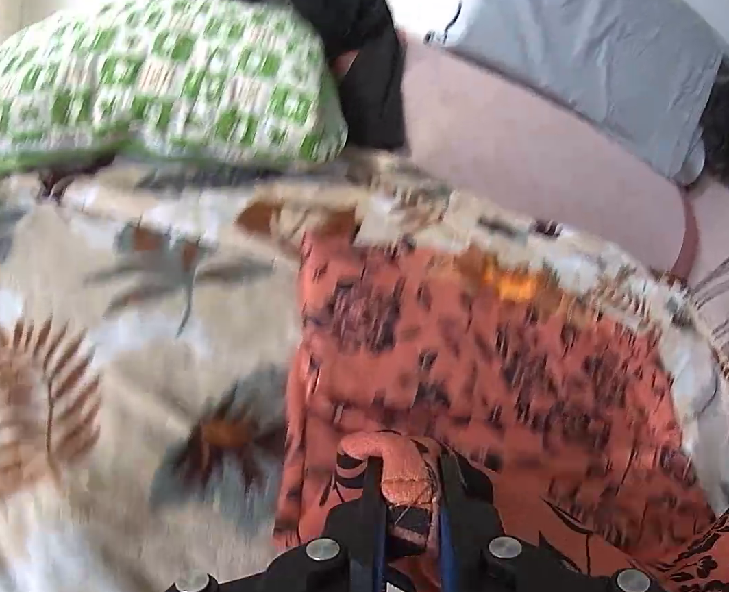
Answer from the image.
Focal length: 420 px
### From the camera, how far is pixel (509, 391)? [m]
0.350 m.

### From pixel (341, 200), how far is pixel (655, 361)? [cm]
46.3 cm.

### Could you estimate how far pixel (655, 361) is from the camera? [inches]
18.2 in.

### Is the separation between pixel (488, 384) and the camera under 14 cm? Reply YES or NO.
NO.

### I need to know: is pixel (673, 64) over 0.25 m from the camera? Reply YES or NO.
YES.

